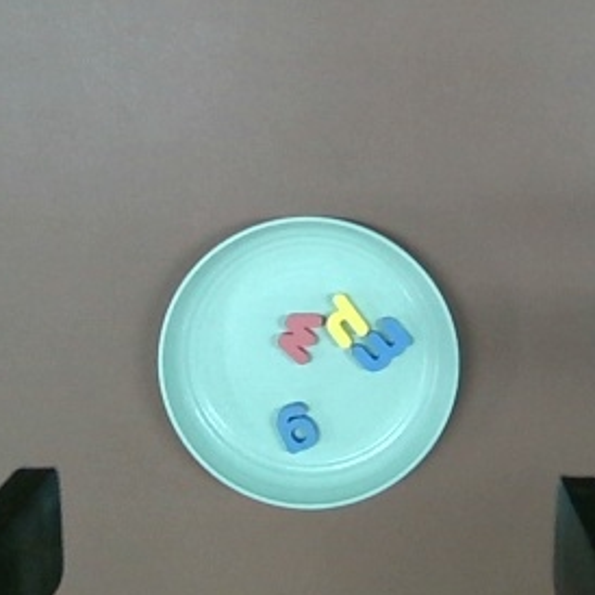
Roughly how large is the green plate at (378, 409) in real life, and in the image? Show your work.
Real size ≈ 19.8 cm
Opposite edges: (159, 362), (457, 362)
Size in pixels = 457 - 159 = 298 px
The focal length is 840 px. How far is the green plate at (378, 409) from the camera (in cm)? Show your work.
Distance from the camera = focal length * real size / size in pixels = 840 * 19.8 / 298 = 55.8 cm
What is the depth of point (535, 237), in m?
0.578
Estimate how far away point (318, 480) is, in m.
0.579
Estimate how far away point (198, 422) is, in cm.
57.3
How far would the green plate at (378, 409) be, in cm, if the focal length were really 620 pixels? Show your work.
Distance from the camera = focal length * real size / size in pixels = 620 * 19.8 / 298 = 41.2 cm
